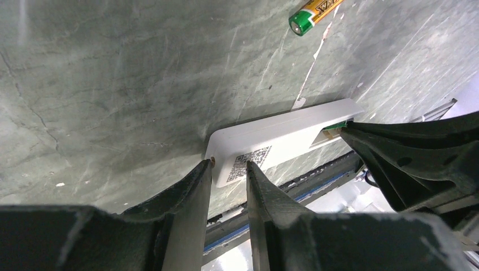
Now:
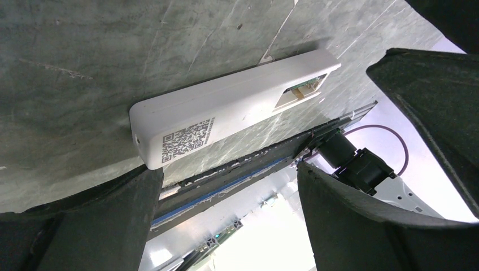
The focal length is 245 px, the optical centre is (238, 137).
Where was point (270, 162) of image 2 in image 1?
[329, 179]
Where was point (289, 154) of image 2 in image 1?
[350, 168]
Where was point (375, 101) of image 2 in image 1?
[453, 100]
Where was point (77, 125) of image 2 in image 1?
[165, 172]
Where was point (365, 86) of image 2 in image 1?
[428, 90]
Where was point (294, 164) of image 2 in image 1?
[358, 177]
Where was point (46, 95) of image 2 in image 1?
[148, 159]
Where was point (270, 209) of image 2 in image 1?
hidden
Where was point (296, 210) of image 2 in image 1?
hidden
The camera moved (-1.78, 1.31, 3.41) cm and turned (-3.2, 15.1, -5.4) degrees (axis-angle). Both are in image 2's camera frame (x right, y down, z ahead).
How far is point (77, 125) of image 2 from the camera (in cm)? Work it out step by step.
In image 1: (165, 172)
Lens distortion: small
With the camera's turn undone = (165, 172) rotated by (3.2, -15.1, 5.4) degrees = (85, 150)
Disparity in y = 150 - 125 = 25 px
Pixels from centre = 150 - 137 = 13 px
Depth = (focal length × move down - pixels from centre × move ahead) / disparity = (245 × 1.31 - 13 × 3.41) / 25 = (320.95 - 44.33) / 25 = 276.62 / 25 = 11.1 cm
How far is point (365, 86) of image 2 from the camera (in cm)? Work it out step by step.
In image 1: (428, 90)
Lens distortion: small
With the camera's turn undone = (428, 90) rotated by (3.2, -15.1, 5.4) degrees = (345, 96)
Disparity in x = 345 - 365 = -20 px
Pixels from centre = 345 - 238 = 107 px
Depth = (focal length × move right - pixels from centre × move ahead) / disparity = (245 × (-1.78) - 107 × 3.41) / (-20) = (-436.1 - 364.87) / (-20) = -800.97 / (-20) = 40.0 cm
